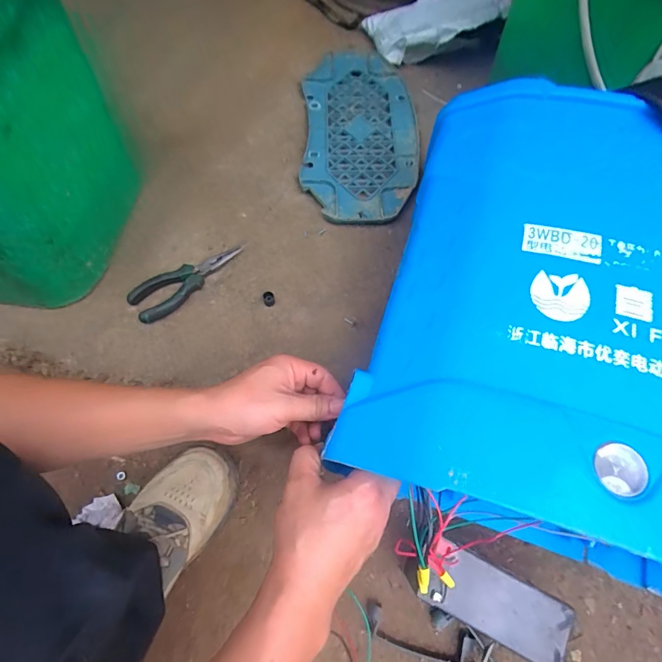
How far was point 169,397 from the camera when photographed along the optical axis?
33.0cm

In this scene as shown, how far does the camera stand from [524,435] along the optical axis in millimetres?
270

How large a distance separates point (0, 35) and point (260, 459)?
0.526 meters

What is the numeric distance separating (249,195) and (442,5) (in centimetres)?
48.5

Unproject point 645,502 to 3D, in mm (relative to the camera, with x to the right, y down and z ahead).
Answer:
(196, 107, 248)

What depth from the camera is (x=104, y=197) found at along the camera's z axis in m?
0.510

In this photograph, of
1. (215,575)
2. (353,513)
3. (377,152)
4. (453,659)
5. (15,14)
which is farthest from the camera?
(377,152)

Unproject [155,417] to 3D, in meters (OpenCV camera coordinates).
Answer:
(-0.144, 0.071, 0.326)

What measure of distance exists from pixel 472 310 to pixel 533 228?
94 millimetres

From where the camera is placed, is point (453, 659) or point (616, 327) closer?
point (616, 327)

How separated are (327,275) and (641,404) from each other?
0.359 m

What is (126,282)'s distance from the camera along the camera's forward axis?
0.524 metres

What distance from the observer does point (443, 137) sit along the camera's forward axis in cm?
44.5

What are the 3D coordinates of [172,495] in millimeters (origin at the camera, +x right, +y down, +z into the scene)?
(-193, 200, 482)

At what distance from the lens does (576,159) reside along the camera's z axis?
0.366 m

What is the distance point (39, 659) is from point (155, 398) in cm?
17.0

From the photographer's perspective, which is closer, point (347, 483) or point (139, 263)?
point (347, 483)

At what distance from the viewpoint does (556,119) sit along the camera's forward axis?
385 mm

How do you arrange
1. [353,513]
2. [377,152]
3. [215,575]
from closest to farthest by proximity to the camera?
1. [353,513]
2. [215,575]
3. [377,152]

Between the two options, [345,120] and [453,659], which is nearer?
[453,659]

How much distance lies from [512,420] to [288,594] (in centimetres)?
18.8

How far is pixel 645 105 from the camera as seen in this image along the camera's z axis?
392mm

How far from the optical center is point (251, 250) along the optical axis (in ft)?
1.792
